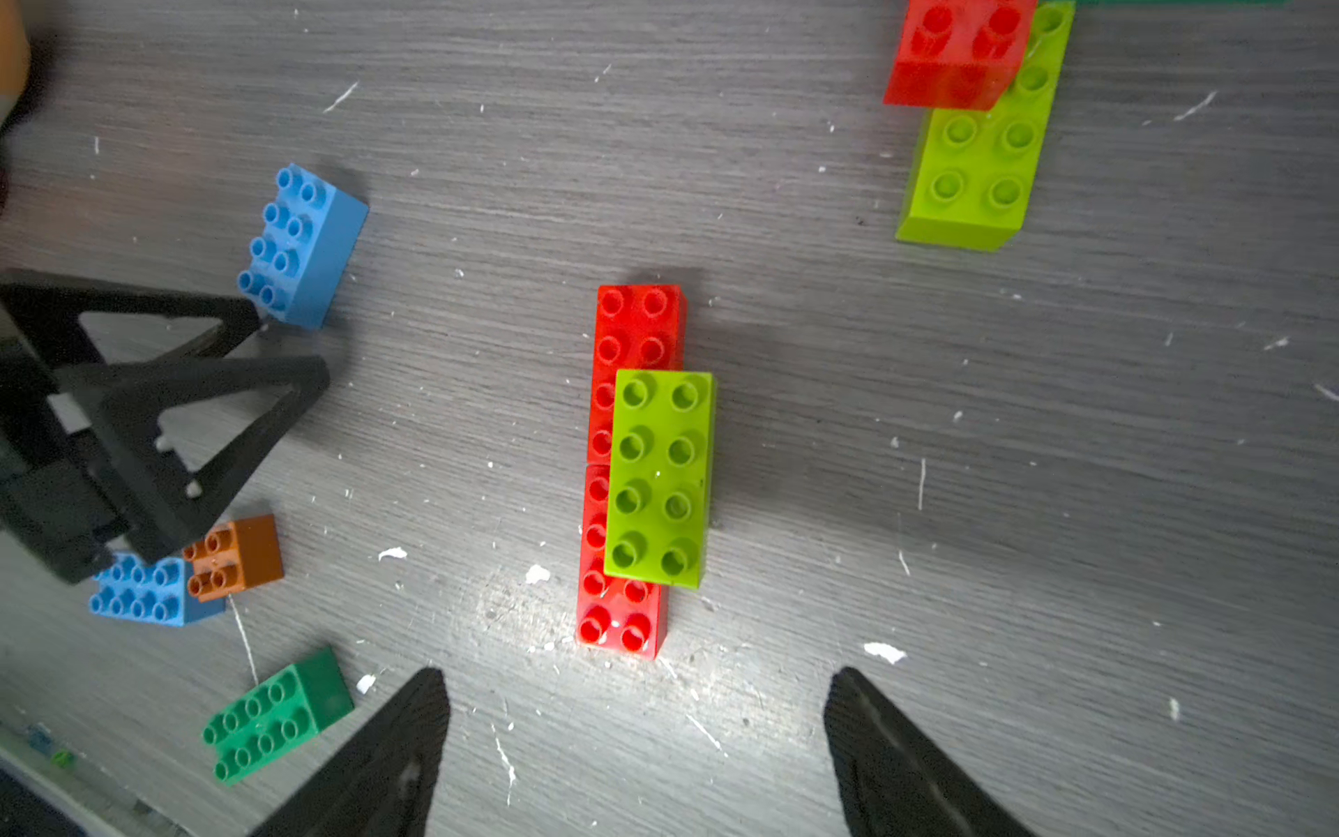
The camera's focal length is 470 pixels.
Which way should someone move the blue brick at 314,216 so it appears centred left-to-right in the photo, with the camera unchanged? right
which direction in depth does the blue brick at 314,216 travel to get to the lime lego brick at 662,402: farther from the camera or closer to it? closer
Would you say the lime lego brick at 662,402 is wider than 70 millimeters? no
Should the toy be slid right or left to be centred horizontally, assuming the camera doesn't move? right
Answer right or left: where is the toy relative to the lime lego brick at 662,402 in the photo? left
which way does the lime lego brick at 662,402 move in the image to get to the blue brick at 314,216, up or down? up
